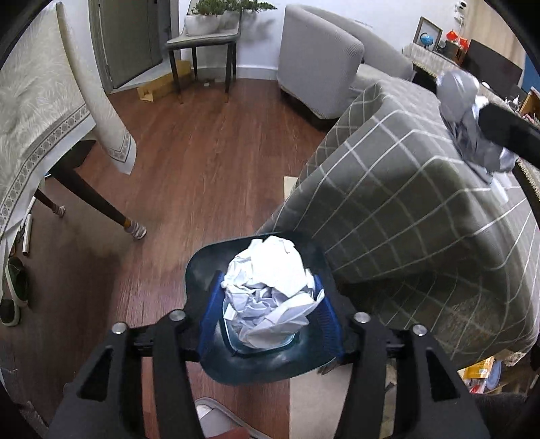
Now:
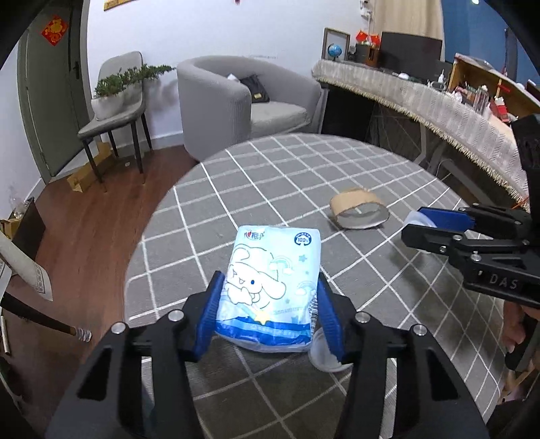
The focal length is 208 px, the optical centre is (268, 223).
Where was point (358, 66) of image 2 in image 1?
[448, 61]
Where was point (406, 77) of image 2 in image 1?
[487, 86]
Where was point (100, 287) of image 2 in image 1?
[168, 186]
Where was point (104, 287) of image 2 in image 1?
[173, 186]
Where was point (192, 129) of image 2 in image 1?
[292, 66]
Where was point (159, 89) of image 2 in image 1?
[254, 24]
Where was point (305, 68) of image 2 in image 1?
[397, 46]
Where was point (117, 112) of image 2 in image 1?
[212, 32]
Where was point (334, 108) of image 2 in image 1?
hidden
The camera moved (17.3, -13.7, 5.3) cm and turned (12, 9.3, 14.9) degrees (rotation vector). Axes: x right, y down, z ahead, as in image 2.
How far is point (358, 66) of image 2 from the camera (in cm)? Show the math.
Match in image 1: (448, 61)
Lens distortion: too large to triangulate
Depth by eye ≈ 88.8 cm
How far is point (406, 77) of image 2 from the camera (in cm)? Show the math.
Match in image 1: (487, 86)
Lens distortion: too large to triangulate
Depth by eye ≈ 69.5 cm
